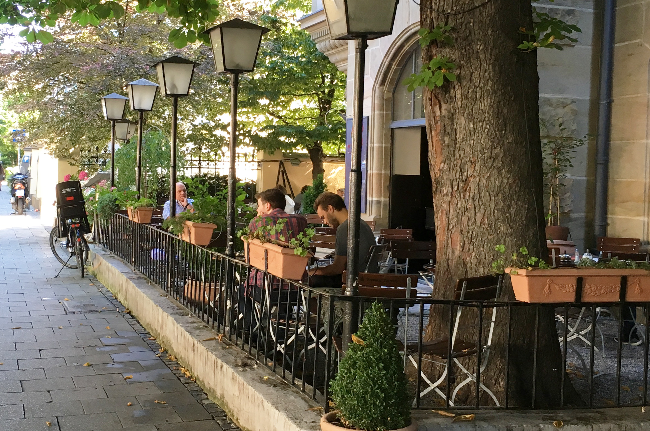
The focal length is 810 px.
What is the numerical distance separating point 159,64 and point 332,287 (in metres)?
4.65

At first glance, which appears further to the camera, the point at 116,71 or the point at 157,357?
the point at 116,71

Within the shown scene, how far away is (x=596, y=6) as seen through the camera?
1058cm

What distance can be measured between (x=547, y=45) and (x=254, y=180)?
23.2m

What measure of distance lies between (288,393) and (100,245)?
32.1 ft

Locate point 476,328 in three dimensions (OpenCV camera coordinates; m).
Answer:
(0.96, 0.72, 5.19)

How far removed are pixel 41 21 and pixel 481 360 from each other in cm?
561

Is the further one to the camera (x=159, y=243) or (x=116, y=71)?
(x=116, y=71)

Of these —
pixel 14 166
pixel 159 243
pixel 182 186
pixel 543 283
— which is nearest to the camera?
pixel 543 283

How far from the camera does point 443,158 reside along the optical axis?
5.23 meters

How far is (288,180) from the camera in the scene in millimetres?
26657

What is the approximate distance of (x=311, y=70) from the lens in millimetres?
23583

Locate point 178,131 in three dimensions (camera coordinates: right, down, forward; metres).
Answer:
(-3.82, -2.20, 21.03)

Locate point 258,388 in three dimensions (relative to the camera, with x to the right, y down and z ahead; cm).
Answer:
(-39, 102, 479)

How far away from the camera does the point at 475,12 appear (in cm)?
502

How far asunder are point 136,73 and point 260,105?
5.44m

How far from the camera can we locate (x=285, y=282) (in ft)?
21.4

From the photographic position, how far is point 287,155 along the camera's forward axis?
87.4 ft

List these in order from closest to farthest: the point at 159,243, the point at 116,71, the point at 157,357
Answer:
the point at 157,357
the point at 159,243
the point at 116,71

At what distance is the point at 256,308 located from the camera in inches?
232

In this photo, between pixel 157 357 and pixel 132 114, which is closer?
pixel 157 357

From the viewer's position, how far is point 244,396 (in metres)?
4.96

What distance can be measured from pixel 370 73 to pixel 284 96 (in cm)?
1159
